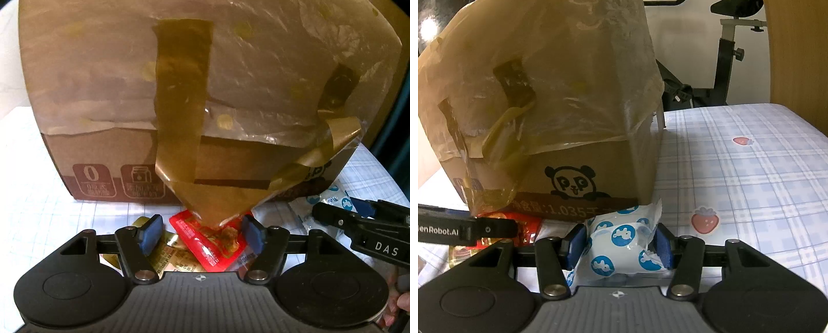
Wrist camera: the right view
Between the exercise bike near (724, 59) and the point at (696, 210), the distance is 84.7 centimetres.
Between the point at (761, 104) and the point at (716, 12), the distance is 56.8 centimetres.
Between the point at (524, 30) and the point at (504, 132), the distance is 7.3 centimetres.
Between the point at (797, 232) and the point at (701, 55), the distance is 122.5 centimetres.
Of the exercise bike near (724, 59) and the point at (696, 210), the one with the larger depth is the exercise bike near (724, 59).
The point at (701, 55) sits 108.6 centimetres from the camera.
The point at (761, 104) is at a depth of 40.4 centimetres.
